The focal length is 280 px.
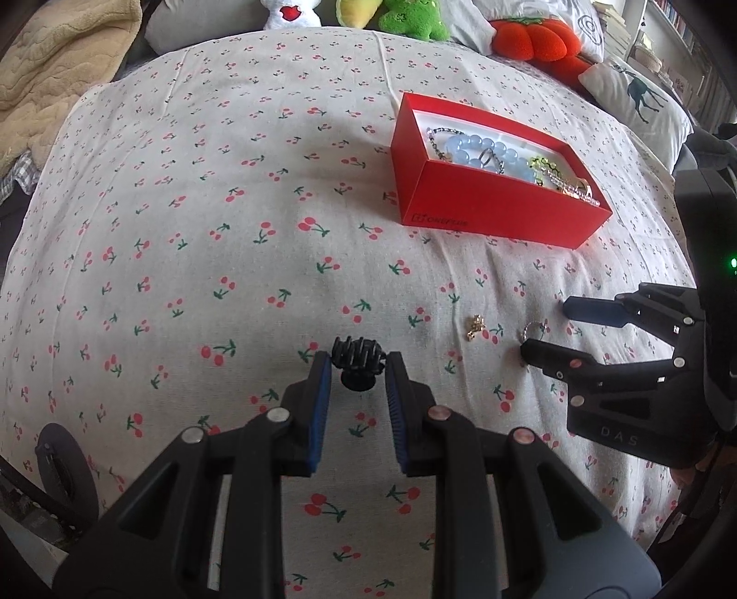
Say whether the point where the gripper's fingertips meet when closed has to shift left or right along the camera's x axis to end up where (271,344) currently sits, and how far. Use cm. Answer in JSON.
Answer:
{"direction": "left", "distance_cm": 4.1}

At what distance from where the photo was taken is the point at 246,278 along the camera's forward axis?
0.147 meters

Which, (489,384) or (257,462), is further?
(489,384)

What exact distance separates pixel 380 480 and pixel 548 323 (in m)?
0.146

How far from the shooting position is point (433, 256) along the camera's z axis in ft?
0.559

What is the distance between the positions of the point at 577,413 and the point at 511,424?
1.78 inches

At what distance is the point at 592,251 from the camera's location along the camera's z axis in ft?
0.651

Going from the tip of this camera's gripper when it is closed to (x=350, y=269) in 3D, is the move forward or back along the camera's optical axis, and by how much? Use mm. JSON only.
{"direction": "forward", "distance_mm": 26}

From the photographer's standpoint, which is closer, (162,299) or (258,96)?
(162,299)

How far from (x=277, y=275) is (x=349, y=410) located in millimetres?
80

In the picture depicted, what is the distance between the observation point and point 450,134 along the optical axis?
188 millimetres

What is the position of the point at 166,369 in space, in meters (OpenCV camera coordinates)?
(-0.099, 0.041, 0.119)

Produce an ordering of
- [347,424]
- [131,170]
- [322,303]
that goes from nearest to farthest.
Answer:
[347,424], [322,303], [131,170]

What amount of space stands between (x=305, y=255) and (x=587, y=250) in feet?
0.821

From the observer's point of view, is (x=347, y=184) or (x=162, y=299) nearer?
(x=162, y=299)

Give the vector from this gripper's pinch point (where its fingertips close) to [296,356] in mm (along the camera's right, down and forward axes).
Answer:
(-29, -3, 2)

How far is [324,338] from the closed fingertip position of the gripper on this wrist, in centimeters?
2.1

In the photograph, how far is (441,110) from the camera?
0.186 m

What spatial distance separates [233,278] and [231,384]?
0.058 meters

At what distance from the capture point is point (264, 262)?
15.2cm

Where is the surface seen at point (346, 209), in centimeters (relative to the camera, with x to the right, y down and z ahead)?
(-0.6, -5.2, 17.8)

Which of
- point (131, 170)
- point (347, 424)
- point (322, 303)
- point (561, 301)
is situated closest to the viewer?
point (347, 424)

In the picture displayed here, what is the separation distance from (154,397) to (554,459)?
0.168 m

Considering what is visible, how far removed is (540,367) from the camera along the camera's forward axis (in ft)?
0.439

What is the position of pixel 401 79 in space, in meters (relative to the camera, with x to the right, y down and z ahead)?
(0.058, -0.271, 0.289)

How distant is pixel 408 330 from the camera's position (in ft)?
0.482

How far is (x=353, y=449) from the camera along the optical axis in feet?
0.377
